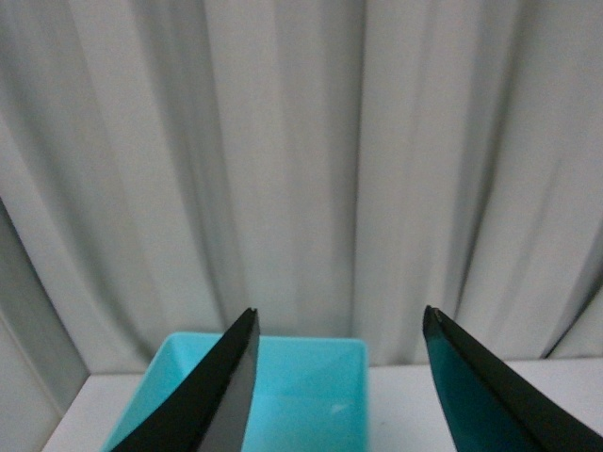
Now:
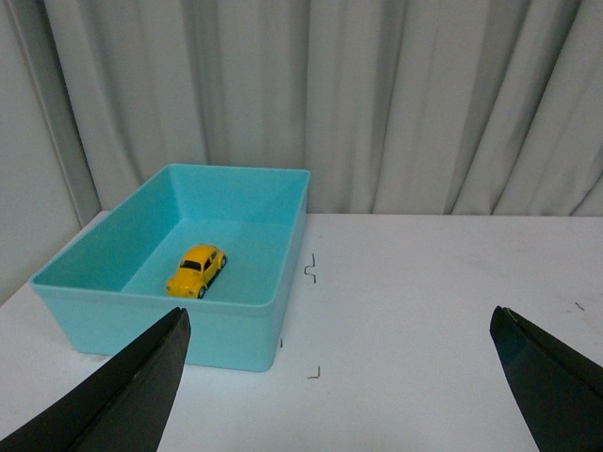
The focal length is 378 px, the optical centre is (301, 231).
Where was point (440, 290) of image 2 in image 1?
out of view
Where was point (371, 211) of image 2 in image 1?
hidden
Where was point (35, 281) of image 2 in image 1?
out of view
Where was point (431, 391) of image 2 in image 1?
out of view
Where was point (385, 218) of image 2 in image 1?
hidden
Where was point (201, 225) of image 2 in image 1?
hidden
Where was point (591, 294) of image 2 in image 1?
out of view
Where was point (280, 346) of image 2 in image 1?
out of view
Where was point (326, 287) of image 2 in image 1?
out of view
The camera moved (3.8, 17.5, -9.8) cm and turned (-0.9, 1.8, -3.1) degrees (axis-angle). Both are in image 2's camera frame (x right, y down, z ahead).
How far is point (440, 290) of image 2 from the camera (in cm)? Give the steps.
Match in image 1: out of view, so can't triangulate
Depth by eye ~ 51.1 cm
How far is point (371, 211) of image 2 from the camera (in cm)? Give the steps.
Match in image 1: hidden, so can't triangulate
Depth by eye ~ 62.0 cm
